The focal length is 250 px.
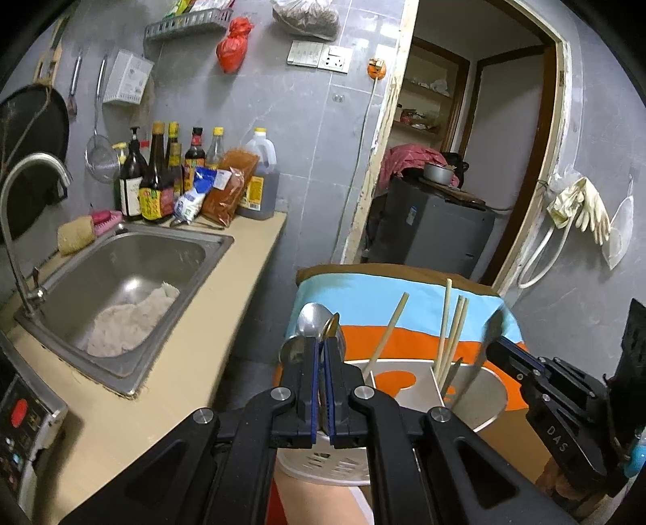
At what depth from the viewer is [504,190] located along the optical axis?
3.431 ft

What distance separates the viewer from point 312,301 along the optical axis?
1.351 ft

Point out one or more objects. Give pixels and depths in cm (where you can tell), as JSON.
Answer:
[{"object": "white divided utensil holder", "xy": [477, 407], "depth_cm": 17.5}, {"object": "steel sink", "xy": [120, 275], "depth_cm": 49.0}, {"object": "grey cabinet", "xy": [436, 229], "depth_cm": 111.8}, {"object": "gold spoon", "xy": [329, 325]}]

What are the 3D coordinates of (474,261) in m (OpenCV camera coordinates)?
(0.899, -0.115, 1.240)

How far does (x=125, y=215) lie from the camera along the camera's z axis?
0.509m

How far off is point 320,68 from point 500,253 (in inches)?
39.61

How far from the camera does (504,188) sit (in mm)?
1048

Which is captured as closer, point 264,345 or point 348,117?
point 348,117

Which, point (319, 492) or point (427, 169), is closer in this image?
point (319, 492)

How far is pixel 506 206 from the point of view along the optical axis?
3.385ft

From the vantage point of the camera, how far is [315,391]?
0.084 meters

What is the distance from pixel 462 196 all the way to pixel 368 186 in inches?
31.24

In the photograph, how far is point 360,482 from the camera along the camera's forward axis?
0.570 ft

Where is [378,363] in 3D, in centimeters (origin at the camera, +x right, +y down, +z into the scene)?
(4.6, 6.3, 18.2)

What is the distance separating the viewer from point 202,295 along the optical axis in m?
0.365

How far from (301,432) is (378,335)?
306 millimetres

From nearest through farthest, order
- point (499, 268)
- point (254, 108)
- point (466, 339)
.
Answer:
point (466, 339)
point (254, 108)
point (499, 268)

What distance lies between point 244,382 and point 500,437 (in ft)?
3.260
